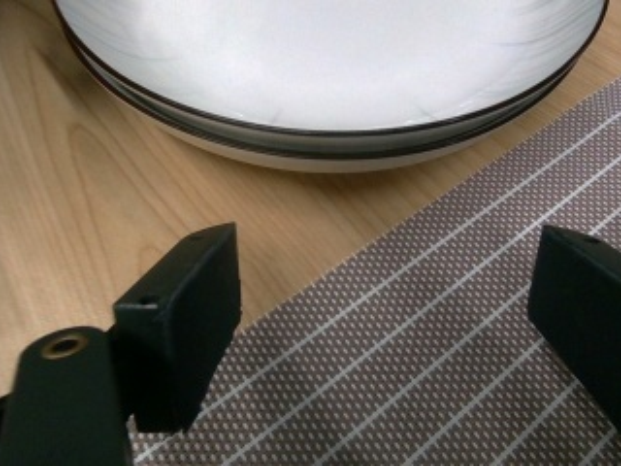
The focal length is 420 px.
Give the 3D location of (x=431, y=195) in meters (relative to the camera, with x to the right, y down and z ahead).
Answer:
(0.040, -0.012, 0.134)

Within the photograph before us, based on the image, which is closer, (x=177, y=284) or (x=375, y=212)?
(x=177, y=284)

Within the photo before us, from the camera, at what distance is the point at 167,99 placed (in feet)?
0.336

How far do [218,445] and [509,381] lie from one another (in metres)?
0.074

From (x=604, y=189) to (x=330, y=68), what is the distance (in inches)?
4.00

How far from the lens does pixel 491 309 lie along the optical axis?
4.52 inches

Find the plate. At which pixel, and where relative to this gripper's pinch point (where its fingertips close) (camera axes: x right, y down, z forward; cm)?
(340, 66), offset (-0.7, -6.5, 3.6)

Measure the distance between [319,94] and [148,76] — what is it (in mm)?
52

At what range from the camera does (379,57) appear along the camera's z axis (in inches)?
5.90

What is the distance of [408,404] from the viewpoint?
104 mm

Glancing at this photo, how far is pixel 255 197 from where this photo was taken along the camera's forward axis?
137 millimetres

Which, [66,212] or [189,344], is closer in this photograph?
[189,344]

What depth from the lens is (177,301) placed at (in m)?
0.062

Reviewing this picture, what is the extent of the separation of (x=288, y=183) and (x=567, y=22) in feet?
0.337

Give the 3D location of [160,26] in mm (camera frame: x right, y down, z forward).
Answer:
(-54, -74, 155)

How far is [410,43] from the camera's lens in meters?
0.153

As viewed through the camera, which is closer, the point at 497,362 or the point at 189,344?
the point at 189,344

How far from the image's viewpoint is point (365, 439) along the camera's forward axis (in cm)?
10.1
